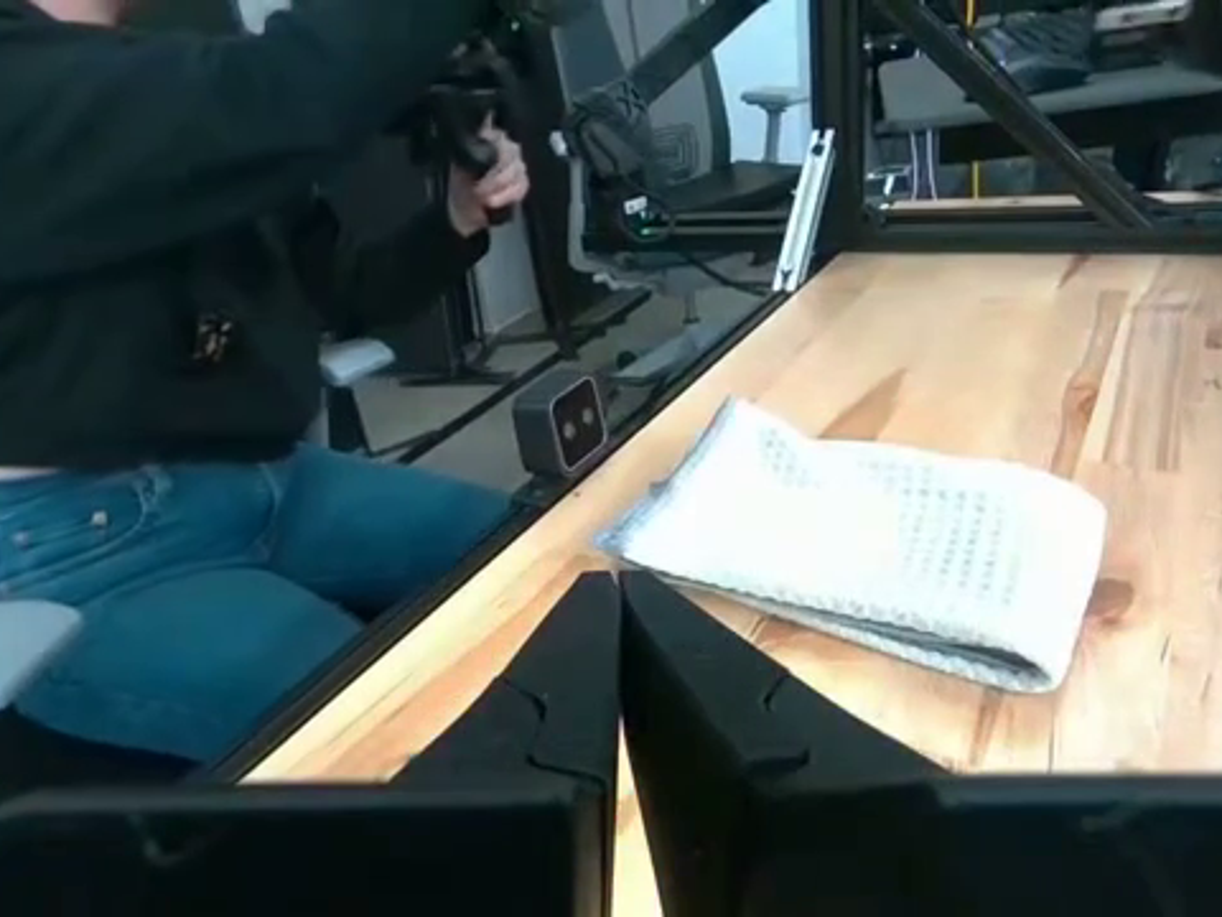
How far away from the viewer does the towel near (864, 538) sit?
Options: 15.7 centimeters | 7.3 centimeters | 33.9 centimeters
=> 33.9 centimeters
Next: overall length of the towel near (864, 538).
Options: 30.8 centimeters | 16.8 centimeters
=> 16.8 centimeters
